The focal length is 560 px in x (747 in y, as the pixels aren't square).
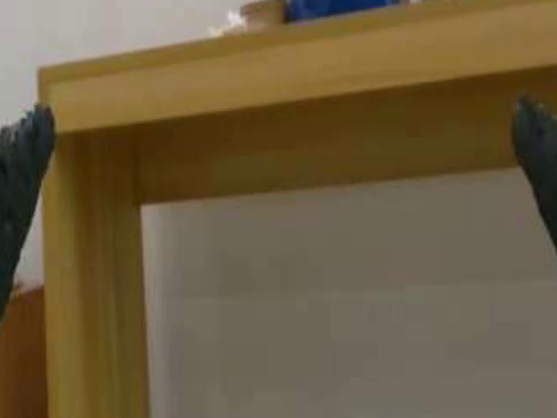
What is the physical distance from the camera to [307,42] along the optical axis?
1.03 m

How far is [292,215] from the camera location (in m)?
1.46

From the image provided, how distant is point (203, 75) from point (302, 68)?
0.19m

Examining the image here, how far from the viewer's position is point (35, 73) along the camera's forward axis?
1570 millimetres

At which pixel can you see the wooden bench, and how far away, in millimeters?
[424, 60], 991 millimeters

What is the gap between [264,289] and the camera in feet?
4.85

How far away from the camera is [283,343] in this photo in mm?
1471

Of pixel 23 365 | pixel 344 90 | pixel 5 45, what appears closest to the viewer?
pixel 344 90

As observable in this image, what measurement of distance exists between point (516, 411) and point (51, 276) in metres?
1.03

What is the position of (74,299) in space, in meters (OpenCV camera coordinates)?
(-0.407, 0.134, 1.117)

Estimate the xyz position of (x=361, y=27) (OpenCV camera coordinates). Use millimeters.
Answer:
(148, -246, 1008)

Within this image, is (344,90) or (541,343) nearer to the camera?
(344,90)

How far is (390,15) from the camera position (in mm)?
995

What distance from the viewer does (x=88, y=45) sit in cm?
150.6

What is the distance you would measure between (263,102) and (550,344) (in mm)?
794

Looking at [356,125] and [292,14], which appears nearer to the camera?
[292,14]

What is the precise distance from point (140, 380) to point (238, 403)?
10.18 inches

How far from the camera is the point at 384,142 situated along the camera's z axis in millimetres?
1318
